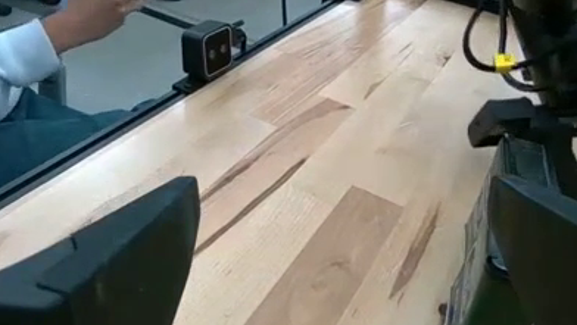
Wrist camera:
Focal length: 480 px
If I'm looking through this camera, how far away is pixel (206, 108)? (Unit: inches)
about 18 in
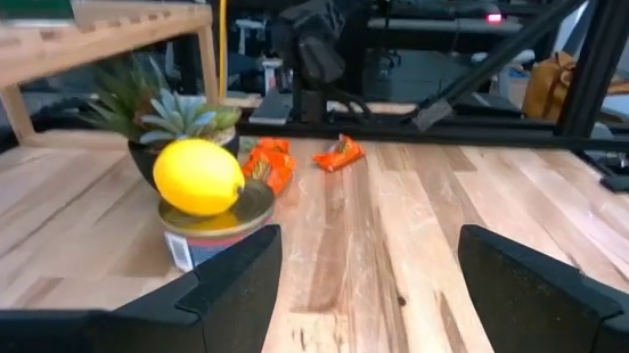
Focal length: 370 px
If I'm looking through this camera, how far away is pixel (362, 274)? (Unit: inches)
about 11 in
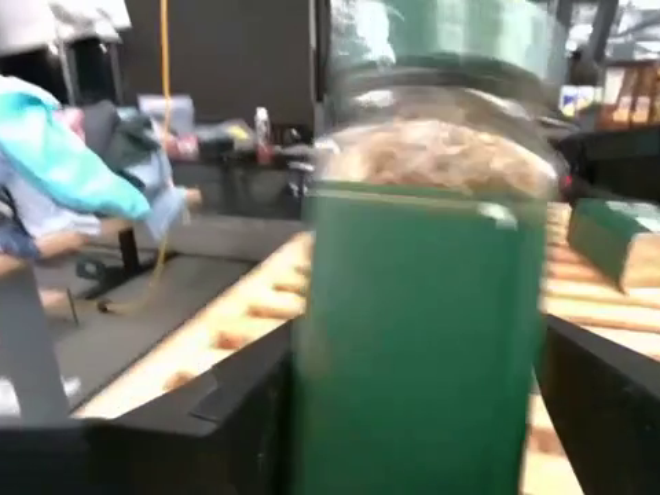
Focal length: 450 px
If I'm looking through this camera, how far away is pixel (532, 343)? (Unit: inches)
about 3 in
